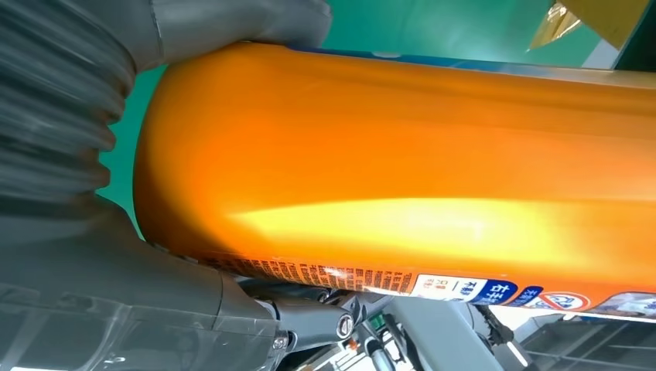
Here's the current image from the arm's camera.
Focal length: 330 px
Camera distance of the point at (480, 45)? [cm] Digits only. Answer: 50
